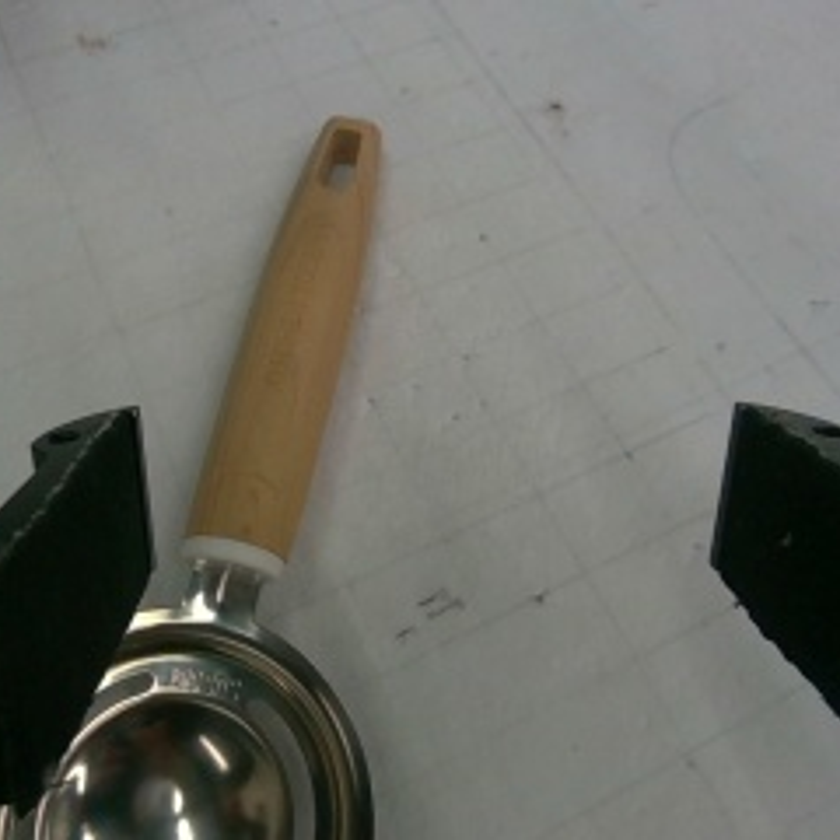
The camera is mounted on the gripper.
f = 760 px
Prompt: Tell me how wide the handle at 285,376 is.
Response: Approximately 2.2 cm.

